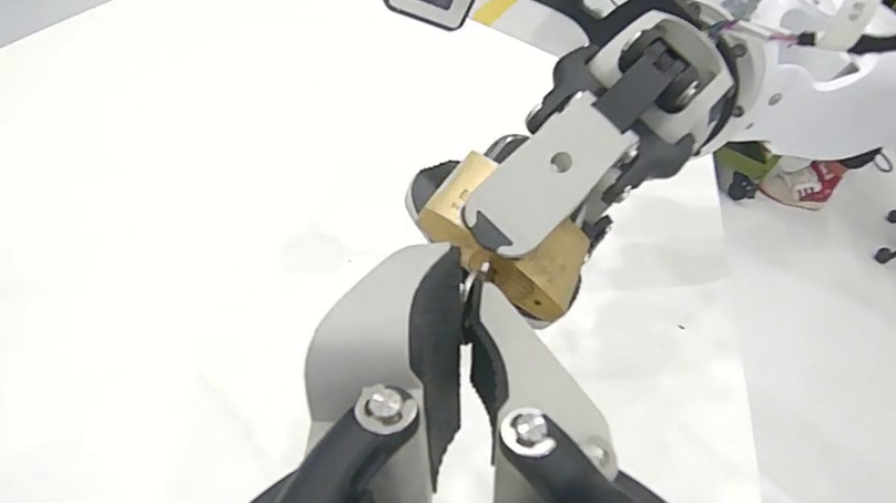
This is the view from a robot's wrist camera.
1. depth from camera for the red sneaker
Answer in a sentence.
The red sneaker sits 203.7 cm from the camera.
